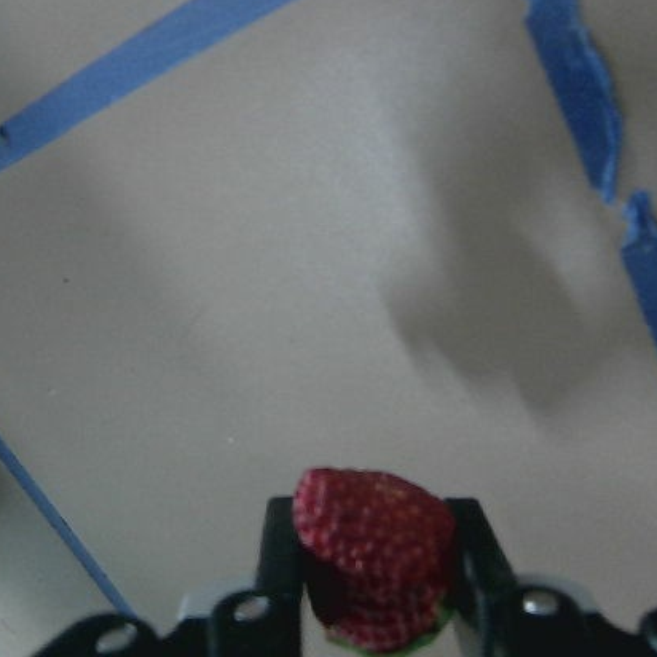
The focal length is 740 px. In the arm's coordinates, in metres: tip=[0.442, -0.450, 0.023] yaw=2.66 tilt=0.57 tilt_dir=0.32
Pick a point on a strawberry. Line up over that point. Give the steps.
Strawberry: pixel (373, 533)
Going straight down, the gripper lands at: (421, 443)
Error right in the picture ~ 0.007 m, after correcting for the viewing angle (in raw pixels, the point is left of the landing spot)
Error up in the picture ~ 0.027 m, after correcting for the viewing angle (in raw pixels, the point is below the landing spot)
Picture right, in the arm's axes = (cos(yaw), sin(yaw)) = (cos(2.66), sin(2.66)) = (-0.886, 0.463)
Picture up, in the arm's axes = (-sin(yaw), cos(yaw)) = (-0.463, -0.886)
Move = error right * picture right + error up * picture up = 0.007 * (-0.886, 0.463) + 0.027 * (-0.463, -0.886) = (-0.019, -0.021) m
Goal = tip + move = (0.442, -0.450) + (-0.019, -0.021) = (0.423, -0.471) m
Length of the move = sqrt((-0.019)**2 + (-0.021)**2) = 0.028 m
Lined up before moving (within 0.02 m)? 0.028 >= 0.02, so no
